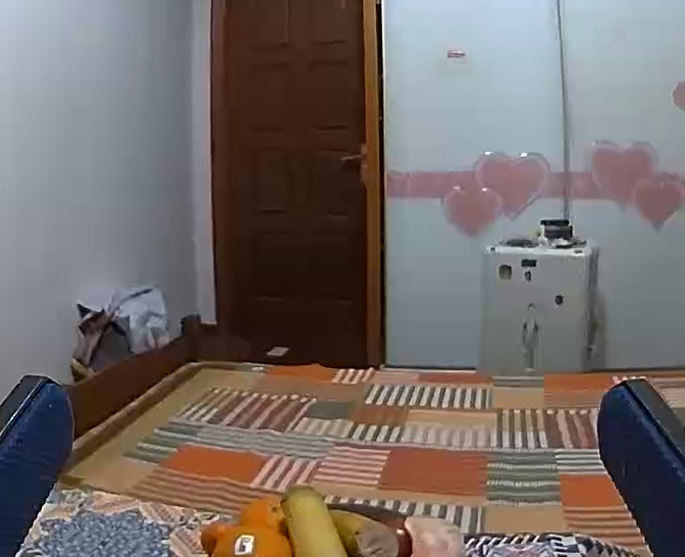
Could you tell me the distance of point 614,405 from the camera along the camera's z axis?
0.108 m

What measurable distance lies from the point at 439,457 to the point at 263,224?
217.7cm

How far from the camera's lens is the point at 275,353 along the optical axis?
311.4cm

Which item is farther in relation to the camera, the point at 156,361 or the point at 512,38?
the point at 512,38

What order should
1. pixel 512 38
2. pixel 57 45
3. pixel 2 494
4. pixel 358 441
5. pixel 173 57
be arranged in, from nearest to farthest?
1. pixel 2 494
2. pixel 358 441
3. pixel 57 45
4. pixel 512 38
5. pixel 173 57

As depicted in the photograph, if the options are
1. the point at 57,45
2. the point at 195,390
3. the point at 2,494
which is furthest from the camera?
the point at 57,45

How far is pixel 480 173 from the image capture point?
2311 mm

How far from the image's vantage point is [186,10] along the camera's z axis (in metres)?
2.947

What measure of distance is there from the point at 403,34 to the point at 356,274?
120.9 cm

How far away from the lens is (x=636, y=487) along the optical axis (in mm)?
99

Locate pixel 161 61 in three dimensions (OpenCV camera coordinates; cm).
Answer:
(-84.9, -100.1, 274.1)

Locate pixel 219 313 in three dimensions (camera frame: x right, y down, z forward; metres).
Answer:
(-0.641, 0.189, 3.267)

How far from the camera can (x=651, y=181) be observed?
2.159m

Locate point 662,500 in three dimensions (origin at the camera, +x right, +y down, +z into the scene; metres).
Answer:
(0.052, 0.038, 0.090)

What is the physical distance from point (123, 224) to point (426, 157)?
1.257m

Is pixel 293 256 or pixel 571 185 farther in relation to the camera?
pixel 293 256

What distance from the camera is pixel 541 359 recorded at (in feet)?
6.501

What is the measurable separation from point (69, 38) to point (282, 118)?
4.047 feet

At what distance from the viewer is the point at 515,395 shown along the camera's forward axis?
4.644ft

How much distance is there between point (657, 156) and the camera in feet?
7.013

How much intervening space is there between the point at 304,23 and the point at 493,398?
7.287 feet

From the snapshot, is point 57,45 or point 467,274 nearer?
point 57,45

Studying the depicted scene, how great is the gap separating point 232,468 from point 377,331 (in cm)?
140.9
